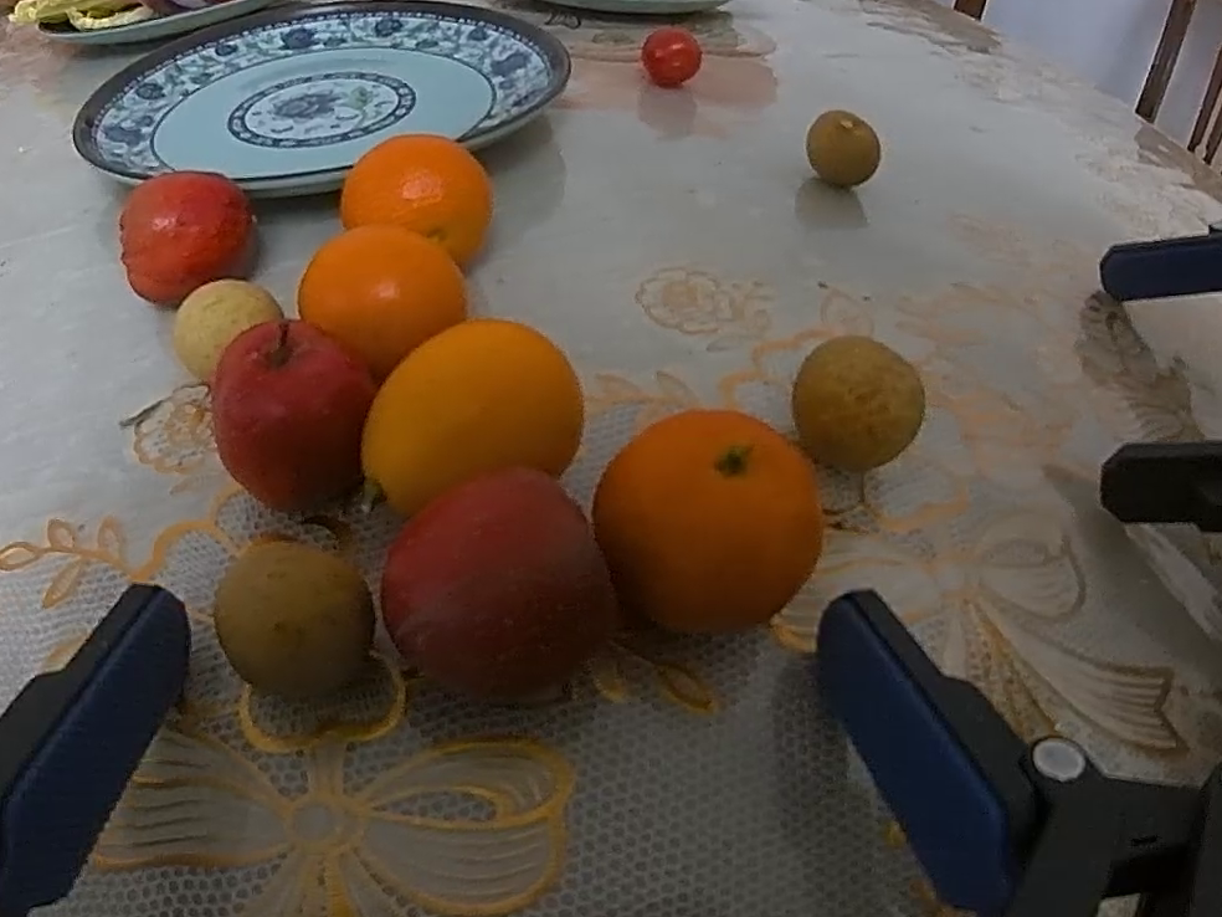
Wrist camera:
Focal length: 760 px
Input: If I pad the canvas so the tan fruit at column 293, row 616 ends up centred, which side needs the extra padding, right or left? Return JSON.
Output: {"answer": "left"}
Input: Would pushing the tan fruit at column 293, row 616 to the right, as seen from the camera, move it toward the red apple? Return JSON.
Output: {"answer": "yes"}
